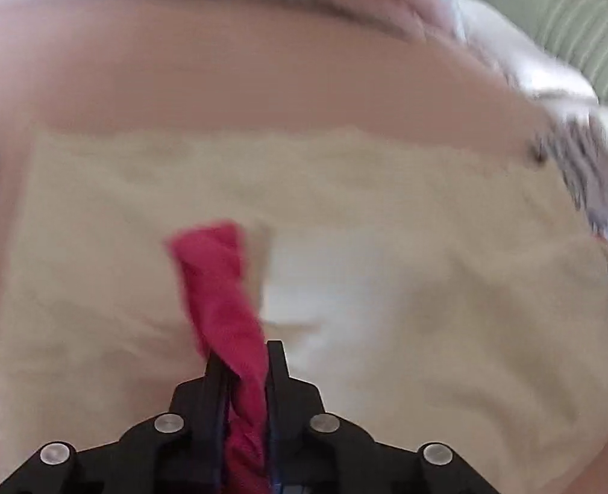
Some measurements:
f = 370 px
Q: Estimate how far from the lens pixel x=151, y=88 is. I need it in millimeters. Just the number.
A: 305
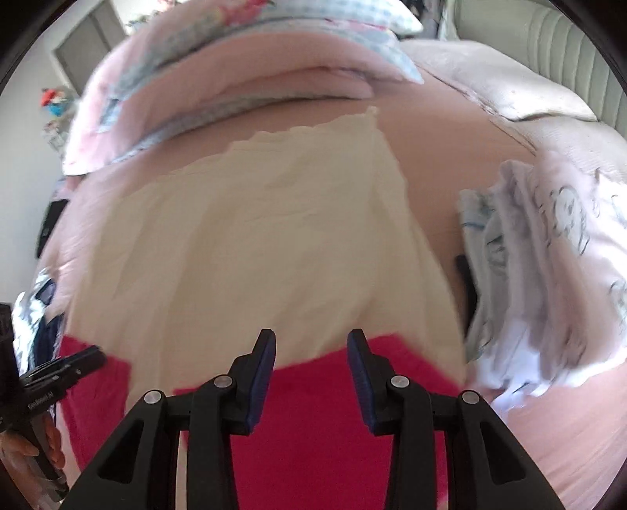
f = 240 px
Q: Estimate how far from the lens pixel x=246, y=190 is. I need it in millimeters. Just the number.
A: 266
